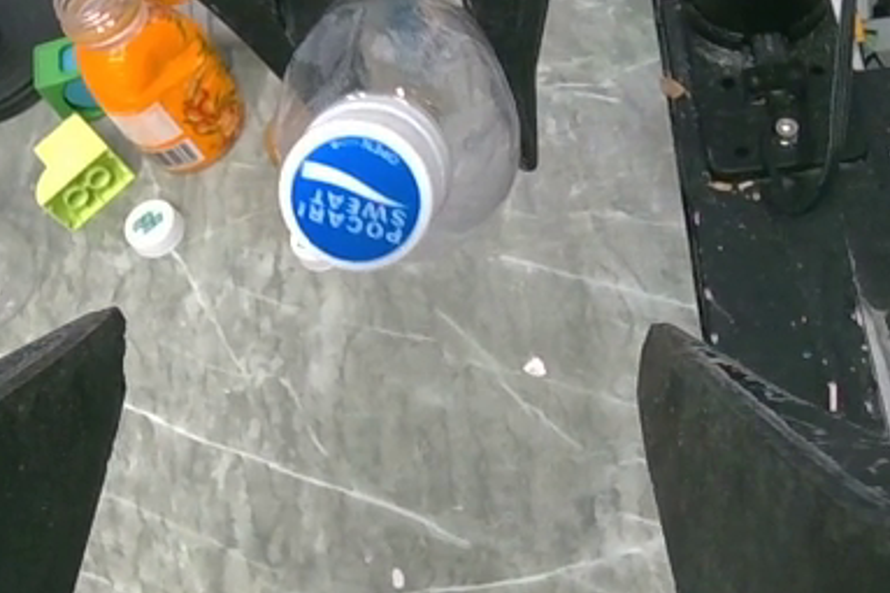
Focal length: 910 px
Q1. For someone standing across from the camera and looking straight back at it, is the yellow-green block near 82,180 to the right or left of the cap near 365,170?
A1. right

Q2. After a 180-degree roll of the camera about its lens axis, is the cap near 365,170 pictured to the right or left of the yellow-green block near 82,180?
A2. left

Q3. Rebuilding this photo as paper cutout layers, should the orange bottle near 166,87 be placed in front of the cap near 365,170?
A3. no

Q4. Suppose one were moved onto the camera's line of sight to the other, both keeping their distances. Which of the orange bottle near 166,87 or the cap near 365,170 would do the blocking?
A4. the cap

Q5. To tow the orange bottle near 166,87 toward the nearer side edge of the picture, do you pull it right?
A5. no

